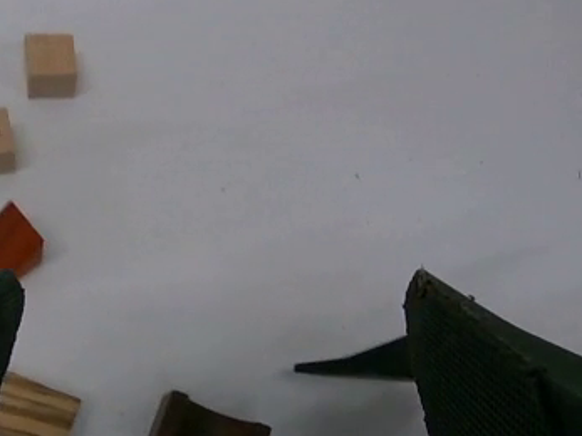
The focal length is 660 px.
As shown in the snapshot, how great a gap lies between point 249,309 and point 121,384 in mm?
91

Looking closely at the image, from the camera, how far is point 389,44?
0.54 meters

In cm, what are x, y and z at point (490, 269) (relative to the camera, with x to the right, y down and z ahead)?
(14.4, 3.7, 49.4)

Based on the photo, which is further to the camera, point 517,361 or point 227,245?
point 227,245

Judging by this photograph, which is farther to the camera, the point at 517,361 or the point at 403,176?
the point at 403,176

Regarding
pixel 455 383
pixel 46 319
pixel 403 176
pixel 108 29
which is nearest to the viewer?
pixel 455 383

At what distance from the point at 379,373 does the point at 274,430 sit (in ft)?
0.31

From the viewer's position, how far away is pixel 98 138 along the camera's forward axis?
0.42 m

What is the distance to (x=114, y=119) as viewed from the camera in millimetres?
428

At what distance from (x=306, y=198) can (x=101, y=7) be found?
0.20 meters

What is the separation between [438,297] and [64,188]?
0.32 metres

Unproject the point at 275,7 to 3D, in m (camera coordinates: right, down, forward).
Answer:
(-0.012, -0.164, 0.510)

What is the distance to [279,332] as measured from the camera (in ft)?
1.37

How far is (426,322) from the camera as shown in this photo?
13.5 cm

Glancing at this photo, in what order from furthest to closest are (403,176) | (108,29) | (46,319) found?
(403,176) > (108,29) > (46,319)

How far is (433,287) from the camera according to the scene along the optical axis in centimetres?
13.4

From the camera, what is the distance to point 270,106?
475mm

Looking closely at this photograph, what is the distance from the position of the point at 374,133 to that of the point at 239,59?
0.378ft

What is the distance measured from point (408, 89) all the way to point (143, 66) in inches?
8.25

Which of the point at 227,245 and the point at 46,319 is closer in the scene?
the point at 46,319

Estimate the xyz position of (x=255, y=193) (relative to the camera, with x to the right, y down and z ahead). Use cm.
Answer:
(-2.4, -1.7, 44.6)

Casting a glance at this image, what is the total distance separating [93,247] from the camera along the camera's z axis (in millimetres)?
393

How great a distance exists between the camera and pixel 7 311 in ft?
0.46
